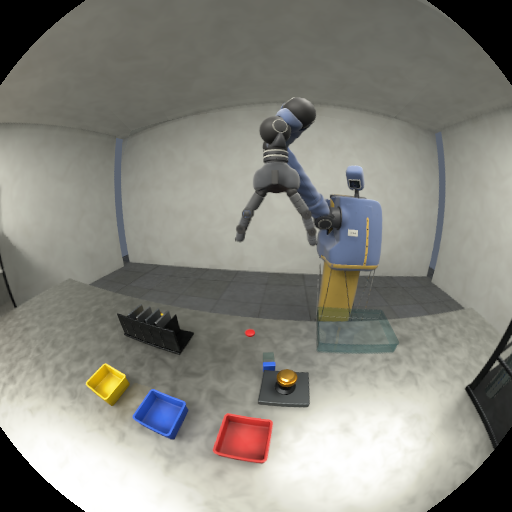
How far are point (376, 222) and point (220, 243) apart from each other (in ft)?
9.030

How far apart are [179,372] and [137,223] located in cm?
409.0

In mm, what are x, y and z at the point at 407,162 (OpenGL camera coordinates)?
(2794, 1724, -2294)

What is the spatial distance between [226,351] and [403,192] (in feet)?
12.122

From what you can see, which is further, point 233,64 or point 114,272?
point 114,272

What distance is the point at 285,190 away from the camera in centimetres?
41.4

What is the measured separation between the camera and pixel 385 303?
2.117m

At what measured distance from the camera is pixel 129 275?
10.264 feet

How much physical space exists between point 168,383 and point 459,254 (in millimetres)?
3987

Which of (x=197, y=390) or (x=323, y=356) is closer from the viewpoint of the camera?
(x=197, y=390)

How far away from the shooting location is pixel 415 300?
205.3 centimetres

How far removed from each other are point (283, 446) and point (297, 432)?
0.053 m

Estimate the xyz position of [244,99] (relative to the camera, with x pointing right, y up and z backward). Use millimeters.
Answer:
(-193, 2621, -2323)

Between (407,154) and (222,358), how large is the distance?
4.042 m

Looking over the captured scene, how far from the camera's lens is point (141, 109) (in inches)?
80.15

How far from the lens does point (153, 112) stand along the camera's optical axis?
2.268 m

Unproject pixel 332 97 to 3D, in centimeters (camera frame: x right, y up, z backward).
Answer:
(122.5, 253.8, -201.5)

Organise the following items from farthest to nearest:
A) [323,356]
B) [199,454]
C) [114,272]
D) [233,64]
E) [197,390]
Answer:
[114,272], [233,64], [323,356], [197,390], [199,454]

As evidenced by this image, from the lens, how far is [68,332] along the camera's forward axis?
0.513m

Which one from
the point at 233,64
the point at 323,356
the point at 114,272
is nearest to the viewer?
the point at 323,356

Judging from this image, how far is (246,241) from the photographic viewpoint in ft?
10.742

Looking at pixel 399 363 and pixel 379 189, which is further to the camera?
pixel 379 189

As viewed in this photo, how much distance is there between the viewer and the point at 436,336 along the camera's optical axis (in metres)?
0.495
